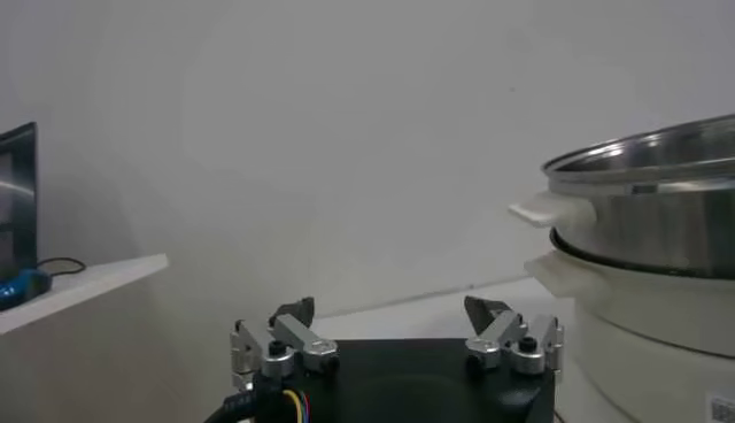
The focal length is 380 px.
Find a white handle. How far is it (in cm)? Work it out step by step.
Location: (549, 209)
Opposite edges: (509, 209), (594, 209)
Span in the image = 594 - 509 = 85 px
Real span ≈ 7.4 cm
Distance = focal length · real span / span in the image = 380 · 7.4 / 85 = 33.1 cm
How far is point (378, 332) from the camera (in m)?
0.60
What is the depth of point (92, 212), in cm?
74.9
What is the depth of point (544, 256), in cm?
37.2
